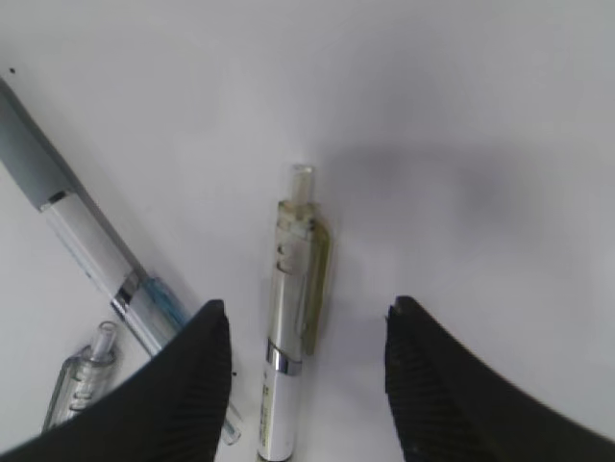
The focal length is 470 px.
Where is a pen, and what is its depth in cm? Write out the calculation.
Location: (302, 235)
Edge pixels: (270, 312), (318, 316)
Apparent size = √((318 - 270)² + (316 - 312)²) = 48 px
Real size ≈ 1.5 cm
Distance = focal length · real size / apparent size = 470 · 1.5 / 48 = 14.7 cm
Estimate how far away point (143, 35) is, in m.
0.134
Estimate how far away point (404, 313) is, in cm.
10.6
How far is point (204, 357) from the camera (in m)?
0.092
